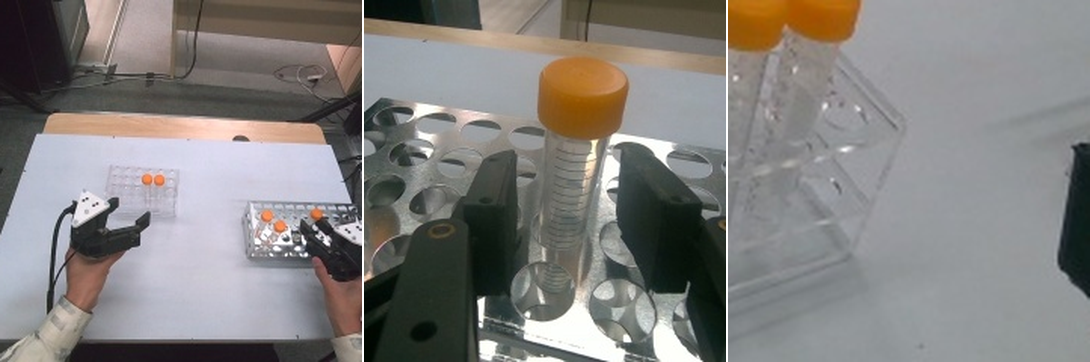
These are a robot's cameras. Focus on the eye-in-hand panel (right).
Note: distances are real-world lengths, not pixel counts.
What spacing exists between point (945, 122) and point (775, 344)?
0.604 feet

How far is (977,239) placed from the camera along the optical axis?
0.29m

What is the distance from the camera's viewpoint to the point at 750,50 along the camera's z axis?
147mm

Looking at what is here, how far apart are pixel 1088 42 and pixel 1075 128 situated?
134mm

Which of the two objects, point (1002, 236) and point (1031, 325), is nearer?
point (1031, 325)

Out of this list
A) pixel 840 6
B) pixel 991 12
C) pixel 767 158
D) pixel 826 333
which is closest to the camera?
pixel 840 6

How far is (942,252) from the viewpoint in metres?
0.28

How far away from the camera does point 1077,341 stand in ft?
0.87

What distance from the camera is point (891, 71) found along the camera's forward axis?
378mm

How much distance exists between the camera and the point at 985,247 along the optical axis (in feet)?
0.95

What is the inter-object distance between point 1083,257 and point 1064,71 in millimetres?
369

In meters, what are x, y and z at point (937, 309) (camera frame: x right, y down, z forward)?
(0.011, 0.053, 0.252)

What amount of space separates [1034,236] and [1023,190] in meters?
0.03

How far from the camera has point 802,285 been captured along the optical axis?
237mm

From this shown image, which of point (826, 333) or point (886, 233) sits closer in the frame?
point (826, 333)

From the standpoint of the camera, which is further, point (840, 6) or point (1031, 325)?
point (1031, 325)

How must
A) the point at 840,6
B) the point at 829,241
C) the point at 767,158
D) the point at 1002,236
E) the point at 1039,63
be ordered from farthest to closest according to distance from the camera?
the point at 1039,63 → the point at 1002,236 → the point at 829,241 → the point at 767,158 → the point at 840,6

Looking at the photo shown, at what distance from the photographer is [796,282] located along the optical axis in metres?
0.24

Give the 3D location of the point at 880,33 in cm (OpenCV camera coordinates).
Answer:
(-2.1, -10.2, 40.9)

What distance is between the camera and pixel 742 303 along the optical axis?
22.0cm

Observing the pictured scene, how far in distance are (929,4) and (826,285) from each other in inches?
11.58

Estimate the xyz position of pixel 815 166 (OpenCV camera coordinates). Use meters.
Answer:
(-0.039, -0.006, 0.240)

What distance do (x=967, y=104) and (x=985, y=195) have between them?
0.08m
